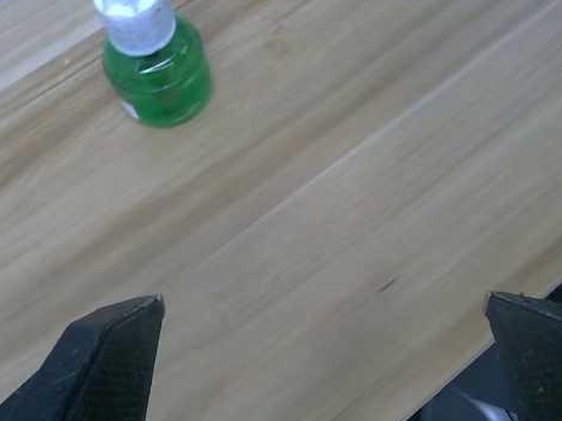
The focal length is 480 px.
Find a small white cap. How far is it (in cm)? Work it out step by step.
Pixel: (135, 10)
Opposite edges: (103, 19), (175, 19)
Span in pixels = 175 − 103 = 72 px
Real span ≈ 2.7 cm
Depth = focal length × real span ÷ span in pixels = 480 × 2.7 ÷ 72 = 18.0 cm
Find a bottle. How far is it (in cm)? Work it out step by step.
Pixel: (154, 60)
Opposite edges: (103, 59), (202, 44)
Span in pixels = √((202 − 103)² + (59 − 44)²) = 100 px
Real span ≈ 4.1 cm
Depth = focal length × real span ÷ span in pixels = 480 × 4.1 ÷ 100 = 19.7 cm
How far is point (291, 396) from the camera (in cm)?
18.7
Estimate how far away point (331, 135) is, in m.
0.223
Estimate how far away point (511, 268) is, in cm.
19.9
